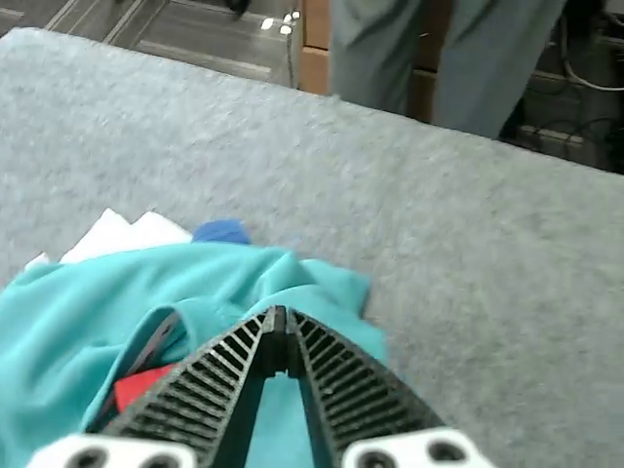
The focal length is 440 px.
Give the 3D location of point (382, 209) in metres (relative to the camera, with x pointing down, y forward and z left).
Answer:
(-0.015, 0.324, -0.059)

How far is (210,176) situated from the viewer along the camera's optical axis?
33.9 centimetres

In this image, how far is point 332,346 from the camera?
107 millimetres

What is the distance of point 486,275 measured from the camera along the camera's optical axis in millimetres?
302

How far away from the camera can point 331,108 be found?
363mm

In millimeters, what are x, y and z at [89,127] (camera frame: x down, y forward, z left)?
(-83, 361, 172)

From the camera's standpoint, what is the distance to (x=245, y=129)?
35.6 centimetres

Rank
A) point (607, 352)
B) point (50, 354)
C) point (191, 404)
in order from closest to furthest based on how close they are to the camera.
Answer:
point (191, 404), point (50, 354), point (607, 352)

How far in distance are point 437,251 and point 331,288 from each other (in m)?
0.08

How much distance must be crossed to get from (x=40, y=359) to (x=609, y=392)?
334mm

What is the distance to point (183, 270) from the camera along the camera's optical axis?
272 millimetres

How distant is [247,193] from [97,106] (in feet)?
0.50

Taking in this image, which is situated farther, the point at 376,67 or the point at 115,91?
the point at 376,67

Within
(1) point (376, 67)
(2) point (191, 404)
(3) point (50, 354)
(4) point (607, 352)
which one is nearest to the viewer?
(2) point (191, 404)

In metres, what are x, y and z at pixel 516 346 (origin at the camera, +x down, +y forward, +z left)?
(0.074, 0.283, -0.136)

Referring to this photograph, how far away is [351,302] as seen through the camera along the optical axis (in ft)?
0.93

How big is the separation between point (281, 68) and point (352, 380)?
1317mm

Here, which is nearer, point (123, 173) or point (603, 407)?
point (603, 407)

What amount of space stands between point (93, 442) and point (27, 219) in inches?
12.07

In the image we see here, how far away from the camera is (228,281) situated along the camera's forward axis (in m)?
0.26

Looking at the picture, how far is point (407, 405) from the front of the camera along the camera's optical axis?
8.7 centimetres

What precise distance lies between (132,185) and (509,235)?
0.28 metres

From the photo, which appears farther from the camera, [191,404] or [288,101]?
[288,101]
